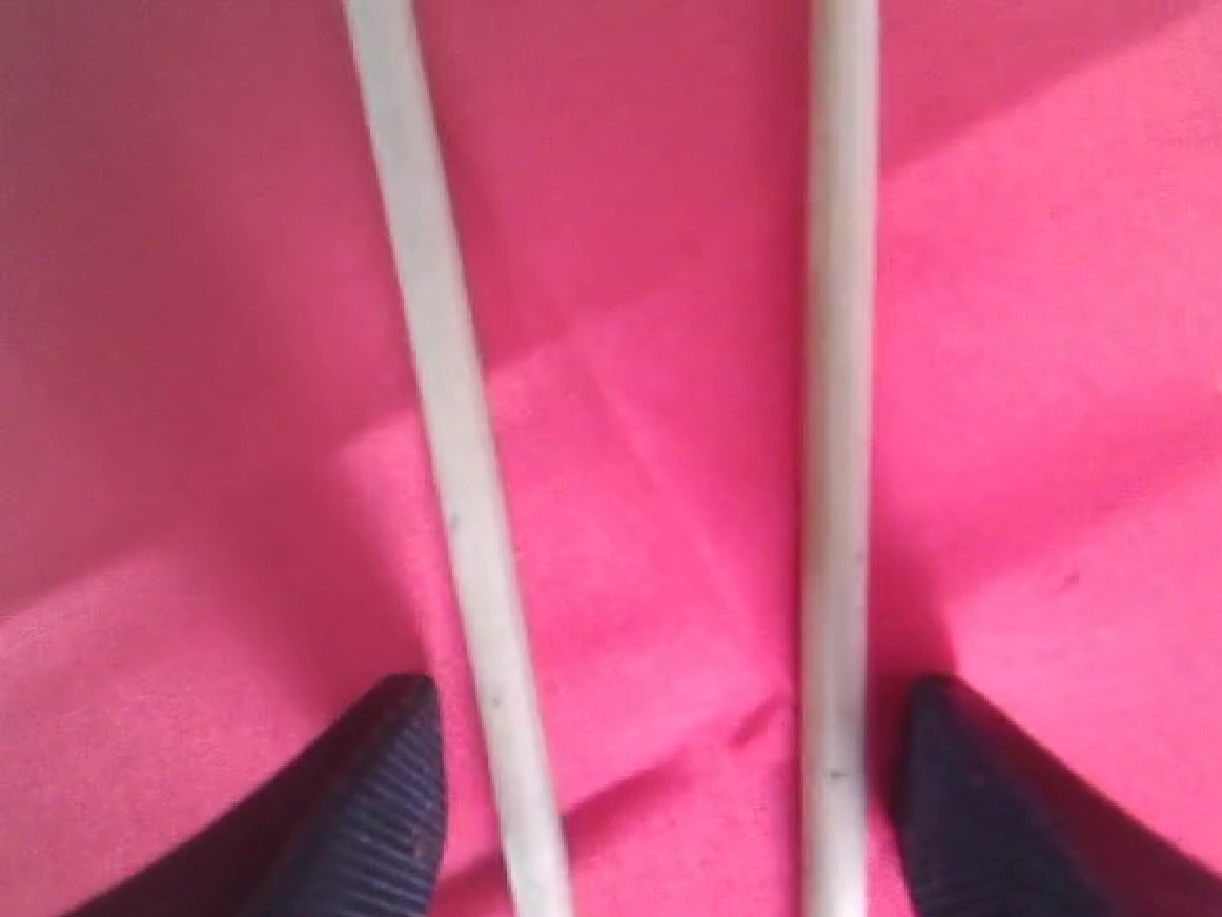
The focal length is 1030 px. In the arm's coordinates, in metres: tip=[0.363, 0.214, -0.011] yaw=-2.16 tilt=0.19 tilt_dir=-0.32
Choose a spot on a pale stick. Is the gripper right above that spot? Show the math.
Pale stick: at (385, 43)
Going straight down, the gripper lands at: (682, 755)
Error right in the image ≈ -0.034 m
Error up in the image ≈ 0.077 m
Image right, in the arm's axes = (cos(yaw), sin(yaw)) = (cos(-2.16), sin(-2.16)) = (-0.556, -0.831)
Image up, in the arm's axes = (-sin(yaw), cos(yaw)) = (0.831, -0.556)
Move = error right × image right + error up × image up = -0.034 × (-0.556, -0.831) + 0.077 × (0.831, -0.556) = (0.083, -0.015) m
New position = tip + move = (0.363, 0.214) + (0.083, -0.015) = (0.446, 0.199) m
Distance to move = √(0.083² + (-0.015)²) = 0.084 m
Lined up (within 0.02 m)? 0.084 ≥ 0.02, so no
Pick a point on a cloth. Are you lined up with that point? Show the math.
Cloth: at (1109, 463)
Going straight down, the gripper lands at: (682, 755)
Error right in the image ≈ 0.046 m
Error up in the image ≈ 0.034 m
Image right, in the arm's axes = (cos(yaw), sin(yaw)) = (cos(-2.16), sin(-2.16)) = (-0.556, -0.831)
Image up, in the arm's axes = (-sin(yaw), cos(yaw)) = (0.831, -0.556)
Move = error right × image right + error up × image up = 0.046 × (-0.556, -0.831) + 0.034 × (0.831, -0.556) = (0.003, -0.057) m
New position = tip + move = (0.363, 0.214) + (0.003, -0.057) = (0.366, 0.157) m
Distance to move = √(0.003² + (-0.057)²) = 0.057 m
Lined up (within 0.02 m)? 0.057 ≥ 0.02, so no
